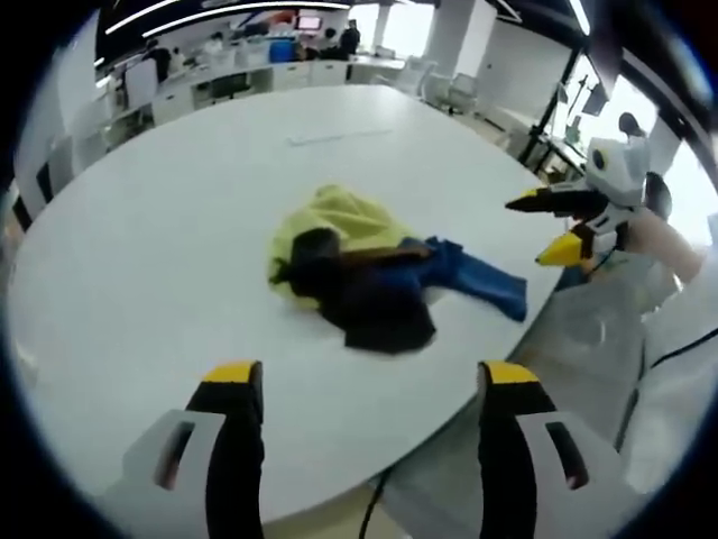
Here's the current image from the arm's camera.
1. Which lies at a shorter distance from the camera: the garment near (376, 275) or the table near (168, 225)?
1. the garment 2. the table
1. the garment
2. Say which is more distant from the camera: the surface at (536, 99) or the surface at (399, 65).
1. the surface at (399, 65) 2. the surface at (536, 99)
2. the surface at (536, 99)
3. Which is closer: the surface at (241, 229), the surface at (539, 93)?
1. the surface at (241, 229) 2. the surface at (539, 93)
1. the surface at (241, 229)
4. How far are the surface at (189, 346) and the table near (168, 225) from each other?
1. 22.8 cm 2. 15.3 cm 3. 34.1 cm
1. 22.8 cm
